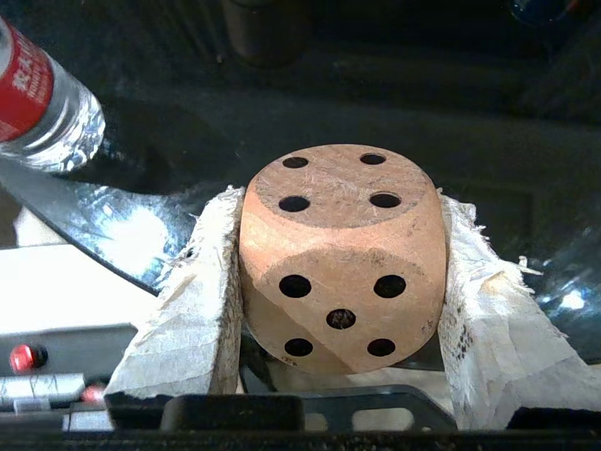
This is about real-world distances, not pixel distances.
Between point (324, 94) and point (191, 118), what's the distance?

0.094 m

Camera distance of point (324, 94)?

0.279 m

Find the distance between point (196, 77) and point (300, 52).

0.076 m

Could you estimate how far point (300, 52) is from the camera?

0.285 m

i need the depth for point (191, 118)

0.280 m

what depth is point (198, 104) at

0.282 m

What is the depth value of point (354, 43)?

0.285 m

